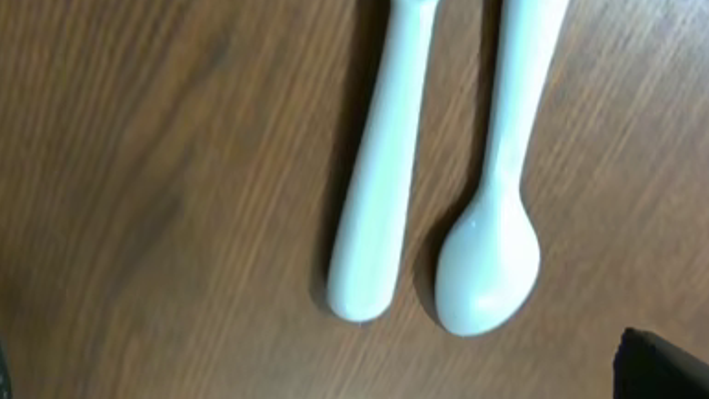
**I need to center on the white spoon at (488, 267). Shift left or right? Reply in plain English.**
In this image, the white spoon at (488, 267) sits on the gripper's right.

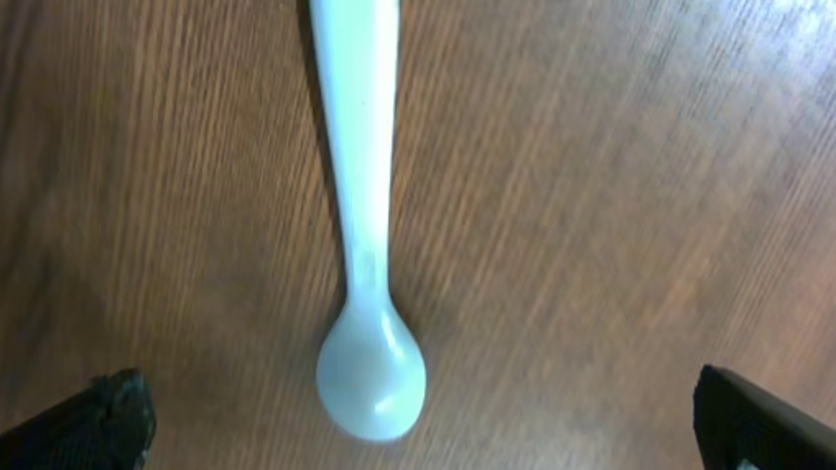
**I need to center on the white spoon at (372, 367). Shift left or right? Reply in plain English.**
In this image, the white spoon at (372, 367) sits on the gripper's left.

